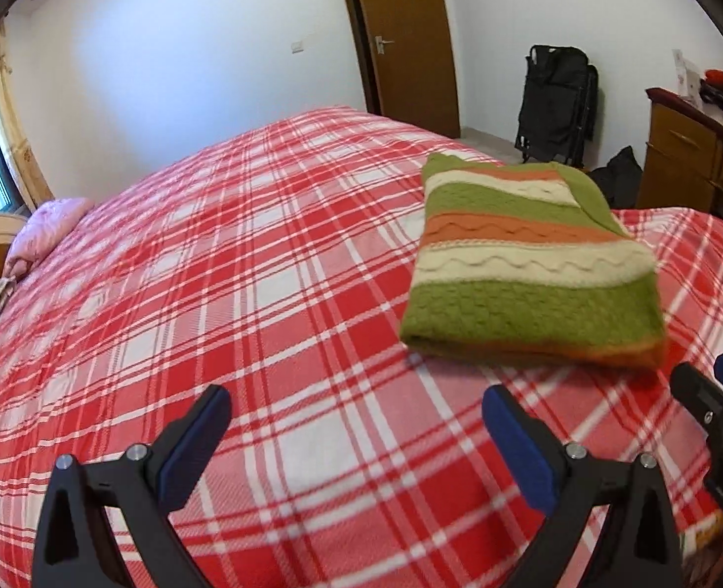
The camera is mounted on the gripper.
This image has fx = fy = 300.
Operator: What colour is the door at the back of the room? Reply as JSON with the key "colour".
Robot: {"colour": "brown"}
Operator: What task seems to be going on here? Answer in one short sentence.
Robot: The gripper seems to be folding or handling a striped knitted garment.
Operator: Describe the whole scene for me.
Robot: A bedroom is seen from above a bed with a red and white plaid cover, with a folded green, orange and cream knitted item lying on it. Black gripper fingers with blue pads reach in from the bottom edge. Behind the bed are white walls, a brown door, a folded black item standing against the wall and a wooden dresser.
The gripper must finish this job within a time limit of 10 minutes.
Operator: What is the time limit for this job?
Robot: 10 minutes
Operator: The spot at <365, 56> farther than the red plaid bed near <245, 280> by? (in cm) Number only.
Robot: 147
